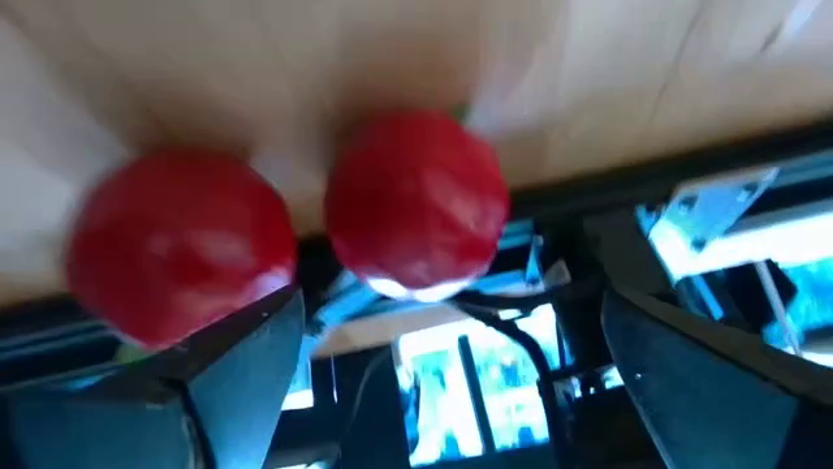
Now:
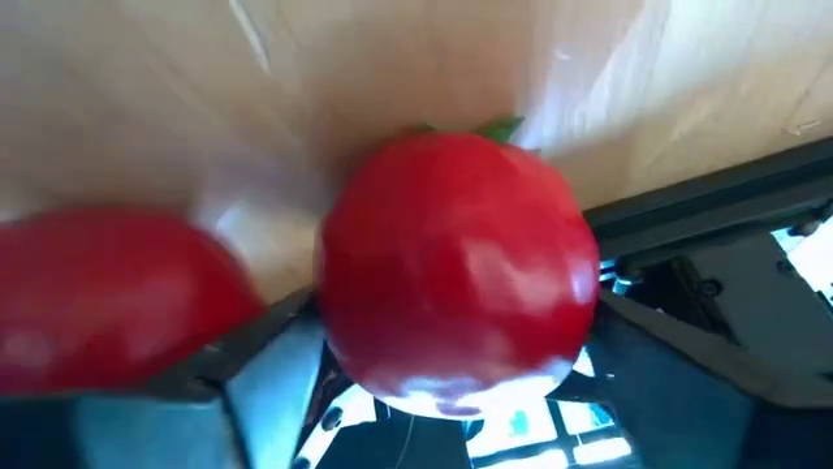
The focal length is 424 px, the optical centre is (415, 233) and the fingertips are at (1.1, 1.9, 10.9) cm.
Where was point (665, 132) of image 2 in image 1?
[567, 132]
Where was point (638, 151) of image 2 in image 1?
[550, 144]
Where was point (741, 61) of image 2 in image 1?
[610, 87]
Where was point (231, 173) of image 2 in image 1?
[277, 133]
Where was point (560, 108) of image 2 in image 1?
[499, 103]
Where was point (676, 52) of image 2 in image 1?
[571, 75]
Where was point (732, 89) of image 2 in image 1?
[607, 104]
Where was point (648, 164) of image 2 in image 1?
[557, 154]
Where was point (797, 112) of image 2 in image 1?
[650, 127]
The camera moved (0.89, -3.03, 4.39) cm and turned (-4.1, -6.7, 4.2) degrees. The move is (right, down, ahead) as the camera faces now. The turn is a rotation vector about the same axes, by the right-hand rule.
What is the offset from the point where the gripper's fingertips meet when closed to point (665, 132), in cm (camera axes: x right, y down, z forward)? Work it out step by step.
In image 1: (567, 132)
Lens distortion: small
With the camera's turn undone = (567, 132) rotated by (4.1, 6.7, -4.2) degrees = (620, 80)
Parallax in y = 80 − 132 = -52 px
Pixels from centre = 80 − 233 = -153 px
Depth = (focal length × move down − pixels from centre × move ahead) ÷ parallax = (424 × (-3.03) − (-153) × 4.39) ÷ (-52) = (-1284.72 − (-671.67)) ÷ (-52) = -613.05 ÷ (-52) = 11.8 cm
Right of the camera = (x − centre x) × depth ÷ focal length = (665 − 415) × 11.8 ÷ 424 = 7.0 cm
Down from the camera = (y − centre y) × depth ÷ focal length = (132 − 233) × 11.8 ÷ 424 = -2.8 cm
Offset = (right, down, depth) − fingertips = (7.0, -2.8, 11.8) − (1.1, 1.9, 10.9) = (5.9, -4.7, 0.9) cm
Would closing now pinch that exact spot? no
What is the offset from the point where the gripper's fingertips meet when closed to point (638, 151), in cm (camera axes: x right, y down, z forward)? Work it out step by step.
In image 1: (550, 144)
Lens distortion: small
With the camera's turn undone = (550, 144) rotated by (4.1, 6.7, -4.2) degrees = (602, 95)
Parallax in y = 95 − 151 = -56 px
Pixels from centre = 95 − 233 = -138 px
Depth = (focal length × move down − pixels from centre × move ahead) ÷ parallax = (424 × (-3.03) − (-138) × 4.39) ÷ (-56) = (-1284.72 − (-605.82)) ÷ (-56) = -678.9 ÷ (-56) = 12.1 cm
Right of the camera = (x − centre x) × depth ÷ focal length = (638 − 415) × 12.1 ÷ 424 = 6.4 cm
Down from the camera = (y − centre y) × depth ÷ focal length = (151 − 233) × 12.1 ÷ 424 = -2.3 cm
Offset = (right, down, depth) − fingertips = (6.4, -2.3, 12.1) − (1.1, 1.9, 10.9) = (5.3, -4.2, 1.2) cm
Would closing now pinch that exact spot? no
